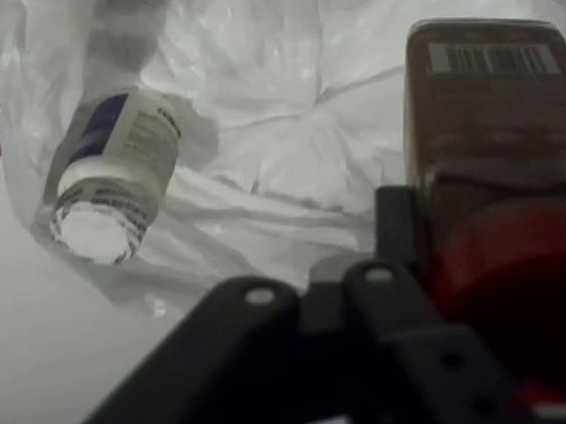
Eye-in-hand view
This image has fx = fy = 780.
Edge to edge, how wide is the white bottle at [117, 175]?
0.044 metres

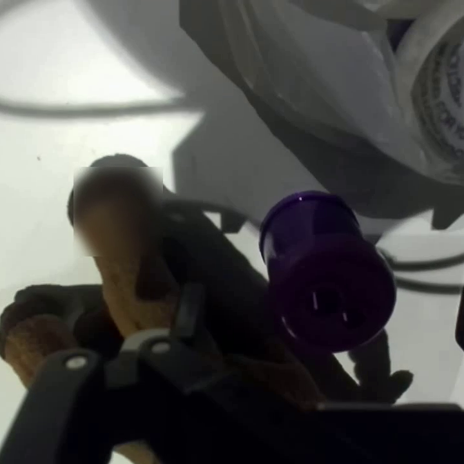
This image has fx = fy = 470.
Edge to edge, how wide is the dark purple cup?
0.039 metres

